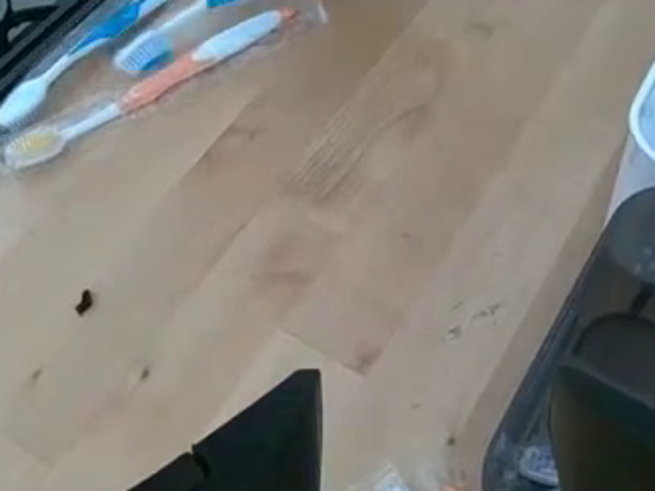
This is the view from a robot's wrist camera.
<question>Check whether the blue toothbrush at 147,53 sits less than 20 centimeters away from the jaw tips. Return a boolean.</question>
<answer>False</answer>
